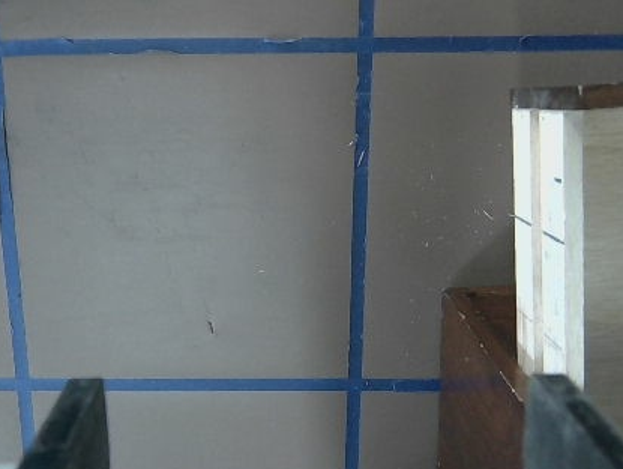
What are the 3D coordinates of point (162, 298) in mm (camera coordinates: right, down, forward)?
(-103, 44, 481)

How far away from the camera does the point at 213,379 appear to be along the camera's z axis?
49.8 centimetres

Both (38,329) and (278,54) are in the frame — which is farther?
(38,329)

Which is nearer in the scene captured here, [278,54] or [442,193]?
[278,54]

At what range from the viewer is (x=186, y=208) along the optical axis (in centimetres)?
46.5

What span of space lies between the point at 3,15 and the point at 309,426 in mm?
347

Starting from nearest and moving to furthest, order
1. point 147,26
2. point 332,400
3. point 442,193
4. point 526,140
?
point 526,140
point 147,26
point 442,193
point 332,400

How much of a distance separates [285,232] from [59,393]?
201 mm

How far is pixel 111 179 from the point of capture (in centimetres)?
45.7

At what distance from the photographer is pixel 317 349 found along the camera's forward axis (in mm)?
497

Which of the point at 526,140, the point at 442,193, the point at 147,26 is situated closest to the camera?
the point at 526,140

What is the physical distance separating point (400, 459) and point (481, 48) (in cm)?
29.4

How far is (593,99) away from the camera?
269 millimetres

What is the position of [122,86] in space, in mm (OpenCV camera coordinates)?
(-121, -95, 442)

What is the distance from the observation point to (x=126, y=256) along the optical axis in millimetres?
472

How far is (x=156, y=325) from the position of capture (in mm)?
486

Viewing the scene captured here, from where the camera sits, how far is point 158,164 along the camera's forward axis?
1.497 feet

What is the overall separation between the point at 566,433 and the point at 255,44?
35.9 cm

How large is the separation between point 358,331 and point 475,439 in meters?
0.108

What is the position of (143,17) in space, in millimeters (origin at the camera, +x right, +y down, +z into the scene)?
(-106, -136, 431)

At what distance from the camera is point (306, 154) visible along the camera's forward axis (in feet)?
1.508

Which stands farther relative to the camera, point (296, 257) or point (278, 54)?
point (296, 257)

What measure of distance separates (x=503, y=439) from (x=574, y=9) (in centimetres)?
26.4
